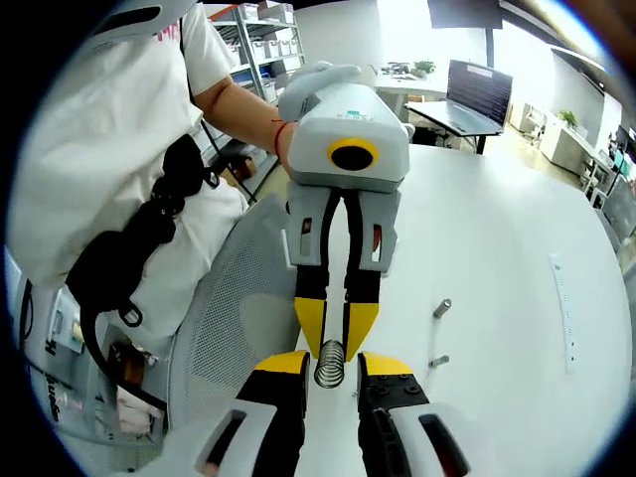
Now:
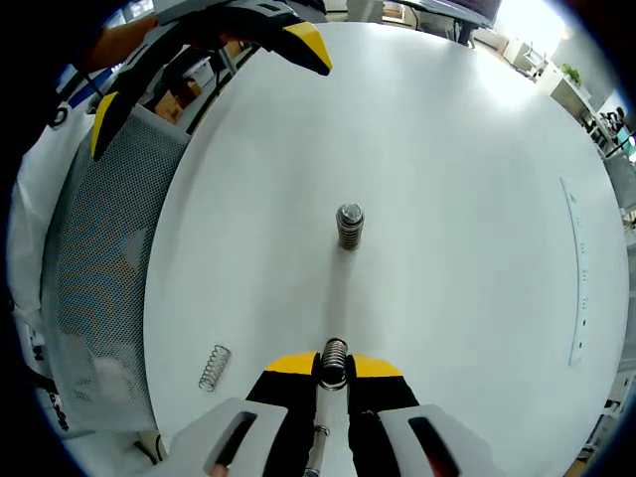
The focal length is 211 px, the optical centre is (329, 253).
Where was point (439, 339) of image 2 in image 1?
[477, 355]
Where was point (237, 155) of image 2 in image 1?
hidden
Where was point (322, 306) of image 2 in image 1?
[426, 344]
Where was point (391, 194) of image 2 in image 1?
[452, 291]
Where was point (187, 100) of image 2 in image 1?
[243, 176]
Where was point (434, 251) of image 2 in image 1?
[472, 316]
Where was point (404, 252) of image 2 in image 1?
[459, 318]
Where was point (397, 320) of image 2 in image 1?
[458, 348]
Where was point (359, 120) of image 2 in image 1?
[433, 249]
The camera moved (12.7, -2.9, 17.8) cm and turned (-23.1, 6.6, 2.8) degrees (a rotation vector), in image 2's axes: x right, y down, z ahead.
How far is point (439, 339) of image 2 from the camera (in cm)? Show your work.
Match in image 1: (477, 355)
Lens distortion: too large to triangulate
Estimated depth ~ 14.2 cm
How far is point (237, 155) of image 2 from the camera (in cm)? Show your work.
Match in image 1: hidden, so can't triangulate
Estimated depth ~ 19.2 cm
